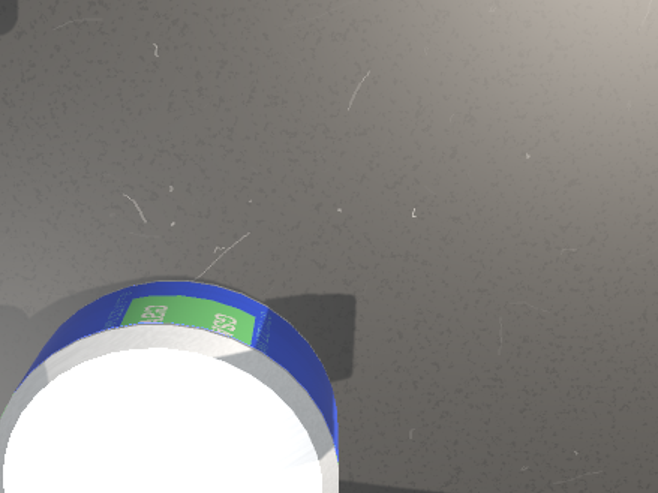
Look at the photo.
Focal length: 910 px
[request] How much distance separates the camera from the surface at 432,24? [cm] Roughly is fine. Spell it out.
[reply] Twenty-two centimetres
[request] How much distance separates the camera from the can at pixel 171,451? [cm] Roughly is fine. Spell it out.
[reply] Twenty-two centimetres
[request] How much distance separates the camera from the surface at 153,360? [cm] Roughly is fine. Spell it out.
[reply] Twenty-one centimetres
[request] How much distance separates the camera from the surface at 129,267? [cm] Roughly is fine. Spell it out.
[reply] Twenty-four centimetres
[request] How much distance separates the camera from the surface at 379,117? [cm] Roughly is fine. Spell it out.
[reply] Twenty-two centimetres
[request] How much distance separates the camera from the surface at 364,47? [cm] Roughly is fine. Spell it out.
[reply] Twenty-two centimetres
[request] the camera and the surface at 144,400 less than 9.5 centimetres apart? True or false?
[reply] False
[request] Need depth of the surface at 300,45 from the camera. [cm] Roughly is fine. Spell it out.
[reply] Twenty-two centimetres
